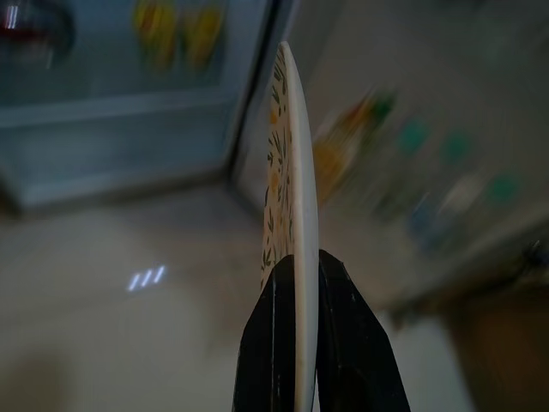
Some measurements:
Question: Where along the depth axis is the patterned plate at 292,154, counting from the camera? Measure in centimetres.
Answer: 9.5 cm

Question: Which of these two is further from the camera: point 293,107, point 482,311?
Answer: Point 482,311

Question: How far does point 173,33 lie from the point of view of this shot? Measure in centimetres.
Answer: 65.1 cm

